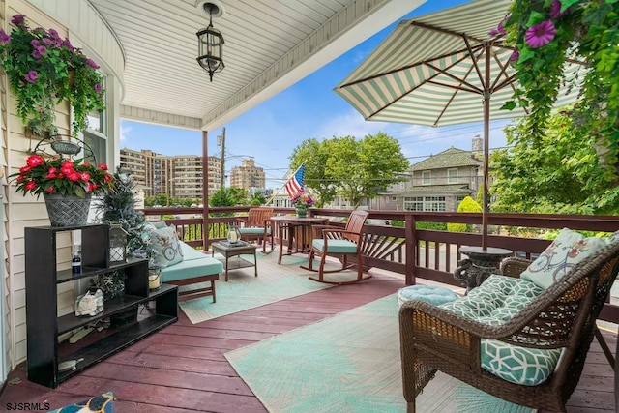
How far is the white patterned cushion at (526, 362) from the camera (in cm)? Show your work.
Edges: (480, 356), (557, 366)
True size ≈ 30.1 cm
Apparent size = √((557 - 480)² + (366 - 356)²) = 78 px
Focal length ≈ 290 px
Distance = focal length · true size / apparent size = 290 · 30.1 / 78 = 111.9 cm
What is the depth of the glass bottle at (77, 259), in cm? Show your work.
Edges: (76, 245), (76, 274)
True size ≈ 19.2 cm
Apparent size = 274 - 245 = 29 px
Distance = focal length · true size / apparent size = 290 · 19.2 / 29 = 192.0 cm
